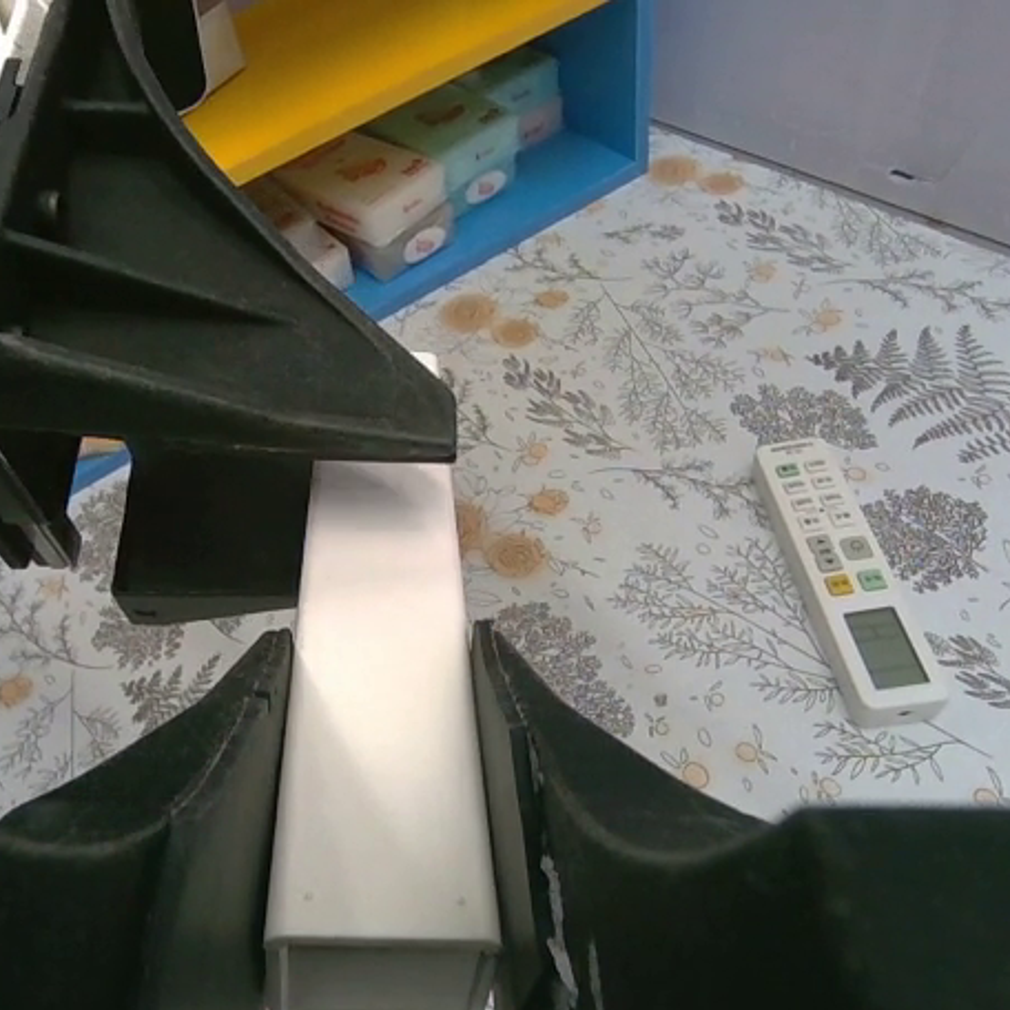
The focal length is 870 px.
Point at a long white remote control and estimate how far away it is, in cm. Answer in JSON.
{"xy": [871, 641], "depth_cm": 36.4}
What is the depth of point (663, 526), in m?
0.443
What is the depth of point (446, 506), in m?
0.166
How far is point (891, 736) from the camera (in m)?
0.358
